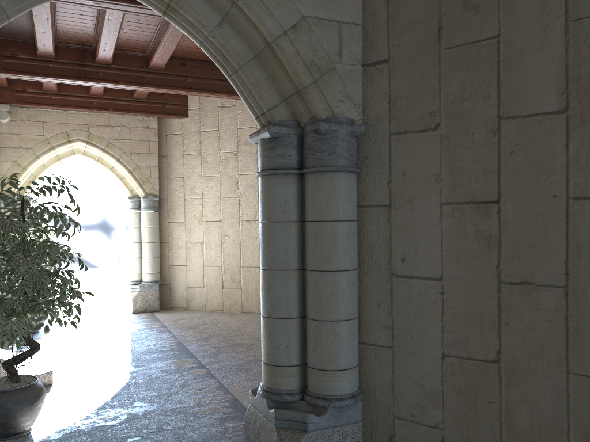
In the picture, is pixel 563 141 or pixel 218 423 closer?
pixel 563 141

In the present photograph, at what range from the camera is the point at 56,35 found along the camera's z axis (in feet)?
17.8

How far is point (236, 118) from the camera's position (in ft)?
24.4

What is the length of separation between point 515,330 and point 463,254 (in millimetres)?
377

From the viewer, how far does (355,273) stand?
2.42 metres

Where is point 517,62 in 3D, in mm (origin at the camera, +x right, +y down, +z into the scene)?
(898, -736, 2058)

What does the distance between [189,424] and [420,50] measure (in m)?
2.58

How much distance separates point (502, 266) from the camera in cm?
212

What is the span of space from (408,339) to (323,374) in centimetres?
43

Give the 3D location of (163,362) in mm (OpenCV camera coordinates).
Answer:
(-1237, 1111, 4794)

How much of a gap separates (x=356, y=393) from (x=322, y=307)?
451mm

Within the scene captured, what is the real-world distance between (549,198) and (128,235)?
330 inches

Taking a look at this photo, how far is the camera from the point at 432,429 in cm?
234

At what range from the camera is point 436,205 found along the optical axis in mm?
2286

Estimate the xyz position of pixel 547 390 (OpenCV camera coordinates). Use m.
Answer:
(1.01, 0.58, 2.04)

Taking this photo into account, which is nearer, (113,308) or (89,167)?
(113,308)

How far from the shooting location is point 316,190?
2366mm

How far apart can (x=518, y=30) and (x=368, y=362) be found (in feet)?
5.29

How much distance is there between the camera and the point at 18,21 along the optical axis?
5008 mm

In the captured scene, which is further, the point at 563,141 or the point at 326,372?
the point at 326,372

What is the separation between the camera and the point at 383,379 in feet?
8.14

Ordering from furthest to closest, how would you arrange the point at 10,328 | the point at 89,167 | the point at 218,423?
the point at 89,167 > the point at 218,423 > the point at 10,328

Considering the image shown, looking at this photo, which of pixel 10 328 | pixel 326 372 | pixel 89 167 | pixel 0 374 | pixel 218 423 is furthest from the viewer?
pixel 89 167
